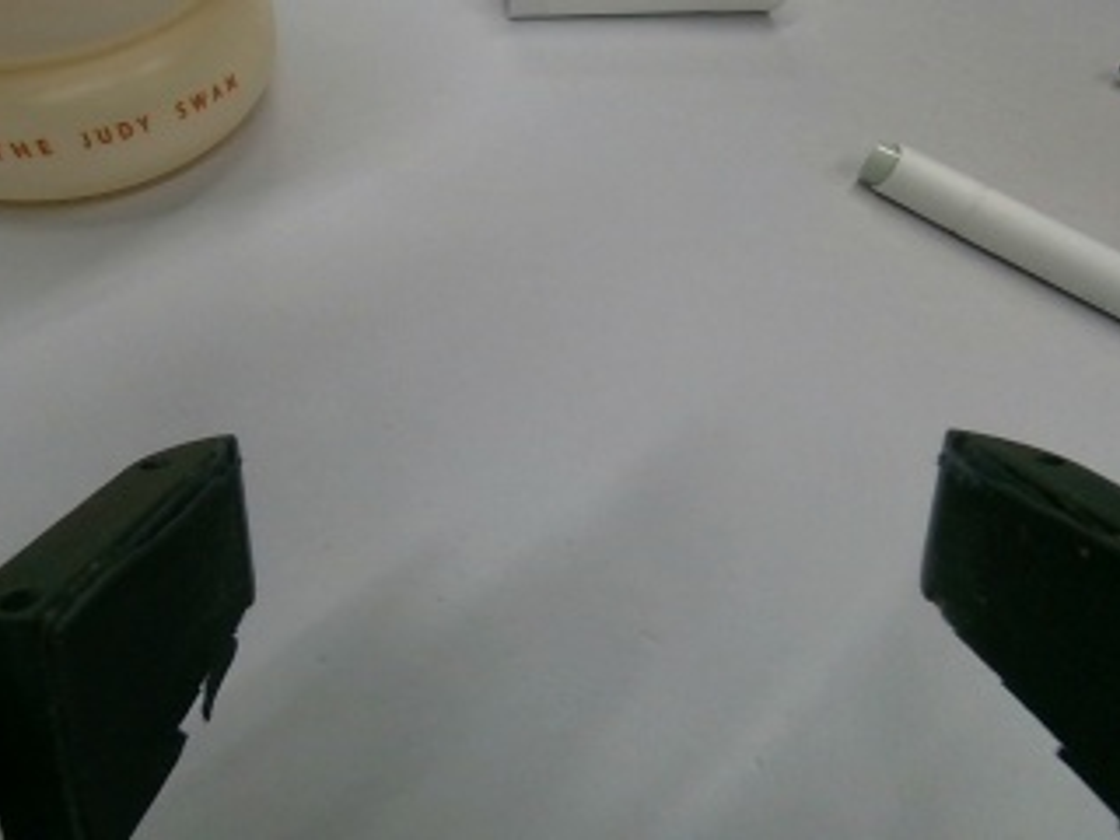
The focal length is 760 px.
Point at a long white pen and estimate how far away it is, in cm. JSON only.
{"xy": [1058, 253], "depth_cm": 18.1}
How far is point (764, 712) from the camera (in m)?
0.127
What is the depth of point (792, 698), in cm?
12.8
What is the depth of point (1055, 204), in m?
0.206
